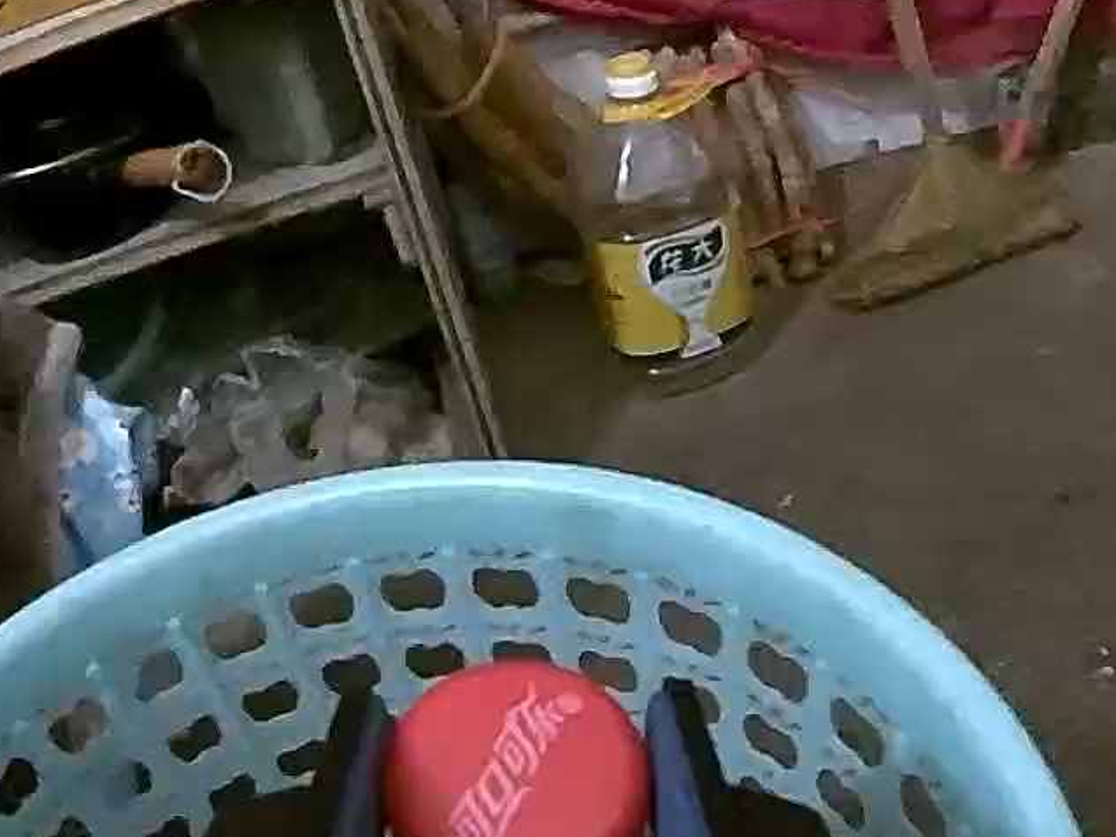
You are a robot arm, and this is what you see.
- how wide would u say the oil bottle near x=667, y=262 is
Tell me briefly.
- Maybe 14.7 cm.
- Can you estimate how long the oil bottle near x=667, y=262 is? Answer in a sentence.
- I'd say 32.7 cm.
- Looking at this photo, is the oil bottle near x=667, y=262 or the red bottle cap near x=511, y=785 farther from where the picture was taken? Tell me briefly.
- The oil bottle.
